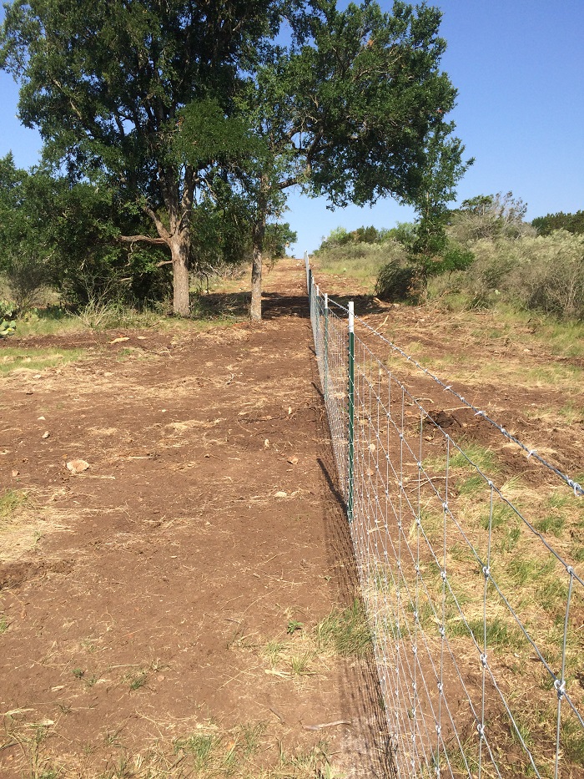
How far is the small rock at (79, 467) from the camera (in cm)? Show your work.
Opposite edges: (66, 469), (89, 464)
Actual span ~ 23.6 cm
Span in pixels = sqrt((89 - 66)**2 + (469 - 464)**2) = 24 px
Focal length ~ 610 px
Distance from the camera = focal length * actual span / span in pixels = 610 * 23.6 / 24 = 599.8 cm
